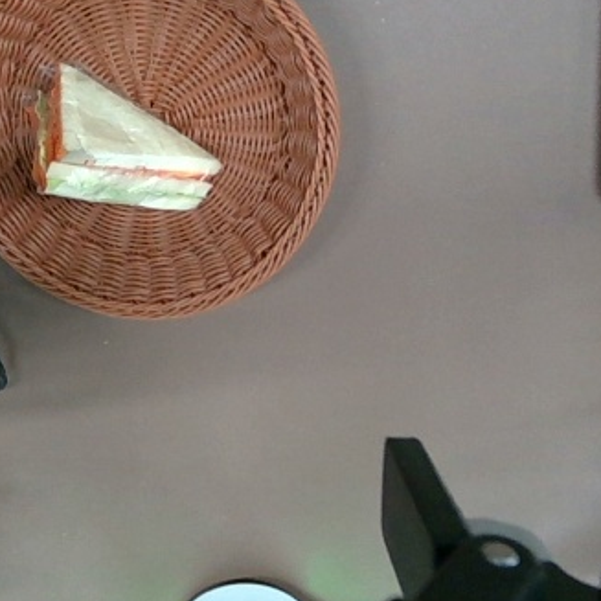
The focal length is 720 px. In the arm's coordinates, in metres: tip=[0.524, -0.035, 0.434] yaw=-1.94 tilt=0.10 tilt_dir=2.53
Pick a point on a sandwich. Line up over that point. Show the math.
Sandwich: at (116, 144)
Going straight down, the gripper lands at: (227, 146)
Error right in the image ≈ -0.073 m
Error up in the image ≈ 0.016 m
Image right, in the arm's axes = (cos(yaw), sin(yaw)) = (cos(-1.94), sin(-1.94)) = (-0.361, -0.933)
Image up, in the arm's axes = (-sin(yaw), cos(yaw)) = (0.933, -0.361)
Move = error right · image right + error up · image up = -0.073 · (-0.361, -0.933) + 0.016 · (0.933, -0.361) = (0.041, 0.062) m
New position = tip + move = (0.524, -0.035) + (0.041, 0.062) = (0.565, 0.027) m
Distance to move = √(0.041² + 0.062²) = 0.074 m
Already lined up (within 0.02 m)? 0.074 ≥ 0.02, so no
